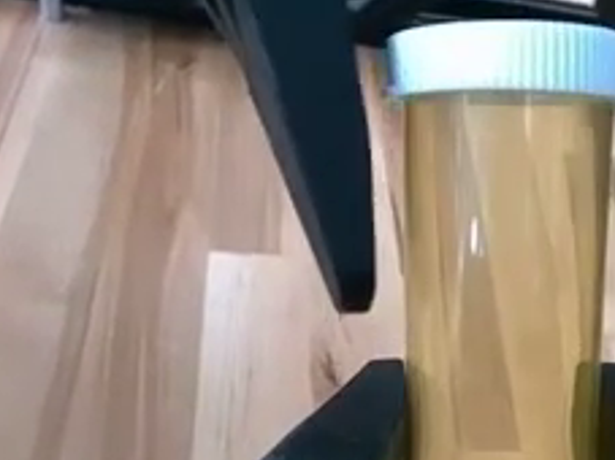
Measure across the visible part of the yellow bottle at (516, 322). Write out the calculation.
Physical span ~ 2.1 cm
Edges: (407, 322), (600, 322)
Span in the image = 600 - 407 = 193 px
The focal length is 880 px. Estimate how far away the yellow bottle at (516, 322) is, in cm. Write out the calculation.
Distance = focal length * physical span / span in the image = 880 * 2.1 / 193 = 9.6 cm
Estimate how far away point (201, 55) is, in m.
0.507
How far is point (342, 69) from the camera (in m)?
0.106
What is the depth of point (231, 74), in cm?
50.0
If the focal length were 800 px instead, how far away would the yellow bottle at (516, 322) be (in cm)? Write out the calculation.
Distance = focal length * physical span / span in the image = 800 * 2.1 / 193 = 8.7 cm
